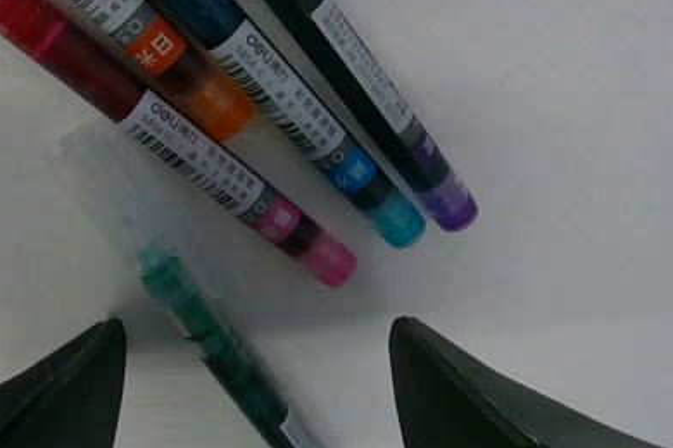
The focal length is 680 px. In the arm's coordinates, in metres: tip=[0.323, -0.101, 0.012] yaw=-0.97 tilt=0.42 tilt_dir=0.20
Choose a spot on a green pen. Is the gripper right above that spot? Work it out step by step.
Green pen: pixel (247, 383)
Going straight down, the gripper lands at: (252, 287)
Offset right in the image ≈ -0.002 m
Offset up in the image ≈ -0.021 m
Image right, in the arm's axes = (cos(yaw), sin(yaw)) = (cos(-0.97), sin(-0.97)) = (0.565, -0.825)
Image up, in the arm's axes = (-sin(yaw), cos(yaw)) = (0.825, 0.565)
Move = offset right * image right + offset up * image up = -0.002 * (0.565, -0.825) + (-0.021) * (0.825, 0.565) = (-0.018, -0.010) m
New position = tip + move = (0.323, -0.101) + (-0.018, -0.010) = (0.305, -0.111) m
Length of the move = sqrt((-0.018)^2 + (-0.010)^2) = 0.021 m
Lined up (within 0.02 m)? 0.021 >= 0.02, so no
